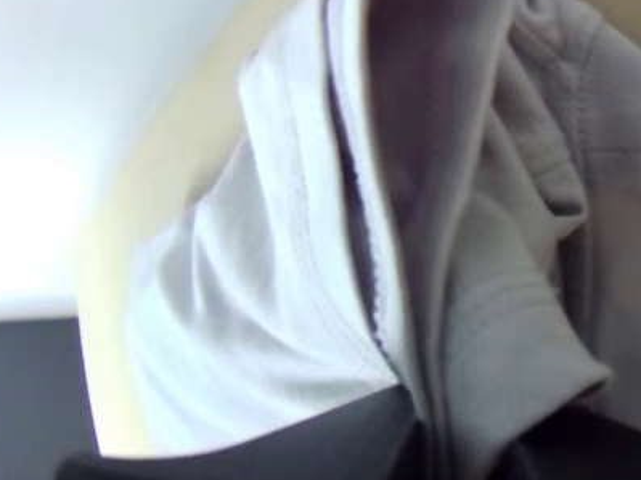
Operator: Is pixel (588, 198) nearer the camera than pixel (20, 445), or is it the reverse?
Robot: pixel (588, 198)
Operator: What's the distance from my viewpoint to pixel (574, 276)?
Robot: 10cm
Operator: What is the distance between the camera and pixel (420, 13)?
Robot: 10cm
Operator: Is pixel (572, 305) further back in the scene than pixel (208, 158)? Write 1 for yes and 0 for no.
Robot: 0
